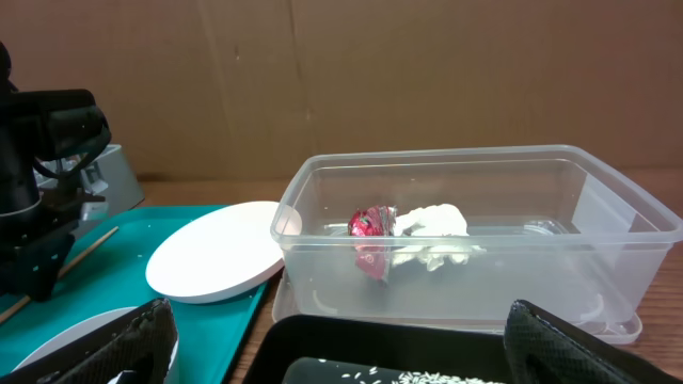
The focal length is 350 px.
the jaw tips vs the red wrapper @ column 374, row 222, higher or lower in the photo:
lower
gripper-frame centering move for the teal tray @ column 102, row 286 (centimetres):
left 28.2, down 20.2
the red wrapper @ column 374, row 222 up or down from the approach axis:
down
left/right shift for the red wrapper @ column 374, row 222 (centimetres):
right 4.0
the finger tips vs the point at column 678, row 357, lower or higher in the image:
higher
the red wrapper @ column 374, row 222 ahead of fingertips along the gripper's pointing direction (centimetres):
28.2
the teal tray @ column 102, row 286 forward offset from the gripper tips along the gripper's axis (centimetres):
25.0
